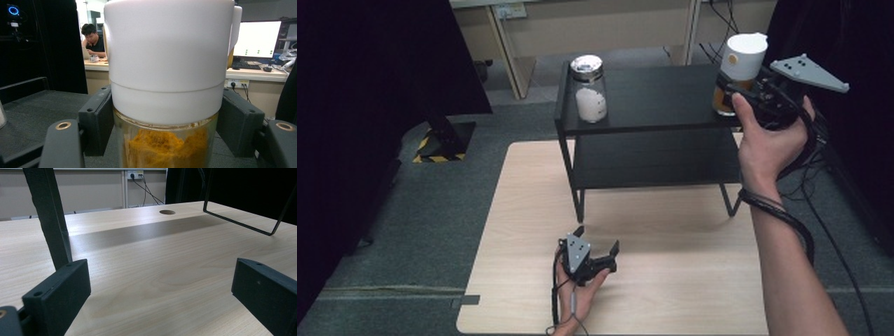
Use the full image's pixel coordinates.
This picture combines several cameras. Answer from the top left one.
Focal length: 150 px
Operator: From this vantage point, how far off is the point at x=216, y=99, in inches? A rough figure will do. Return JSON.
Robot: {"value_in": 3}
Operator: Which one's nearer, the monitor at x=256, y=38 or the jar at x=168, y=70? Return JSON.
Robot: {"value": "jar"}
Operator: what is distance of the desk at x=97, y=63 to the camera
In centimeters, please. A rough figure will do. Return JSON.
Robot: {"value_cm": 157}
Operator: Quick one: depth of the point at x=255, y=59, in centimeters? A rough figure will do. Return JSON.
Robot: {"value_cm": 160}
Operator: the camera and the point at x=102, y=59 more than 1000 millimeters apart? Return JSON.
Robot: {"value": true}
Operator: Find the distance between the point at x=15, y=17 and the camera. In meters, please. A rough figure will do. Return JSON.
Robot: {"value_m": 1.03}
